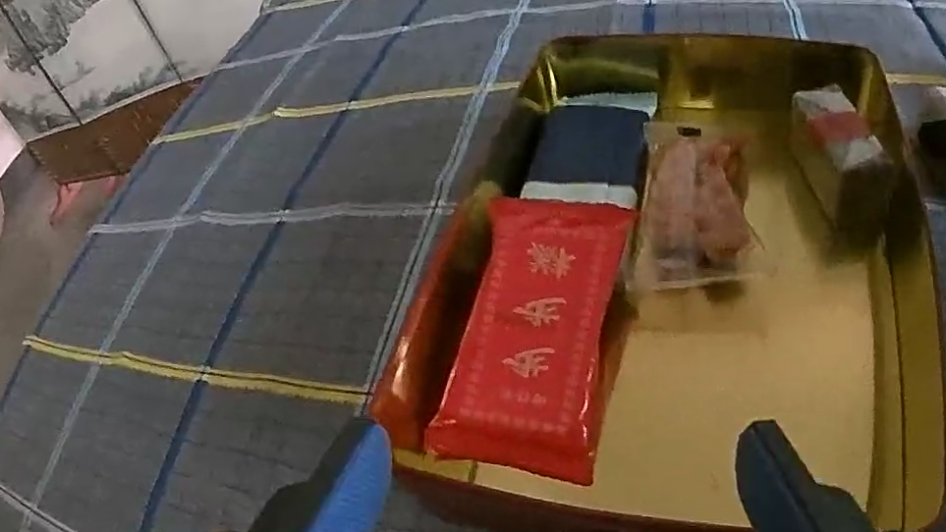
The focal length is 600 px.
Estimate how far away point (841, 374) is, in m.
0.212
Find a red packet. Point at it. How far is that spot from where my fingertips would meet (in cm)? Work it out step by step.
Where the fingertips would meet: at (559, 419), depth: about 13.1 cm
Red packet: at (520, 401), depth: about 21.1 cm
Forward = object depth - fingertip depth = 21.1 - 13.1 = 8.0 cm
Right of the fingertips: about -1.4 cm
Down from the fingertips: about 1.5 cm
Straight-line distance = sqrt(forward^2 + right^2 + down^2) = sqrt(8.0^2 + (-1.4)^2 + 1.5^2) = 8.3 cm
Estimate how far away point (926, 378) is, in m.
0.168
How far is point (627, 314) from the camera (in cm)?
24.7
